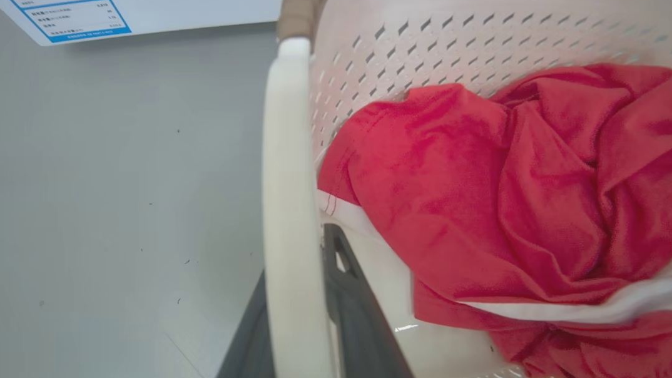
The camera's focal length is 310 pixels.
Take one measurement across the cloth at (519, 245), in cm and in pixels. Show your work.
Real size ≈ 18.1 cm
Endpoints: (519, 82), (519, 363)
Size in the image = 363 - 82 = 281 px
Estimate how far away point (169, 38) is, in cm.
25.7
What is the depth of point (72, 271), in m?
0.224
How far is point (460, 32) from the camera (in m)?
0.174
